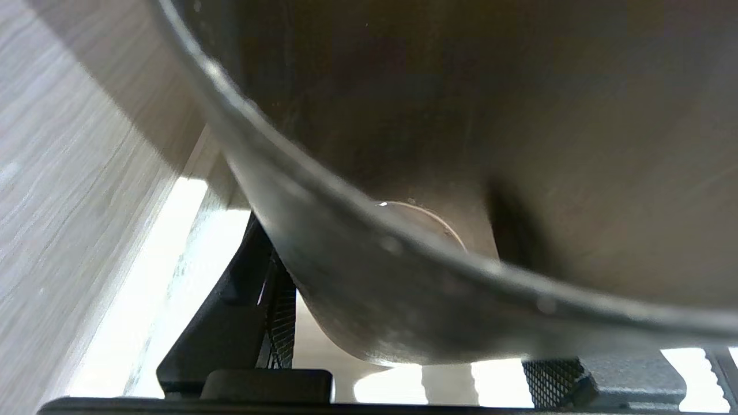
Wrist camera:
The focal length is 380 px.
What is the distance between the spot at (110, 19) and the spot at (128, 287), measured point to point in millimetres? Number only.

117

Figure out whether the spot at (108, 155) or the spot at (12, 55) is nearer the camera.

spot at (12, 55)

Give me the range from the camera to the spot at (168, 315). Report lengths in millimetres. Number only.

184

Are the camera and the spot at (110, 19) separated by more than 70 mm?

Yes.

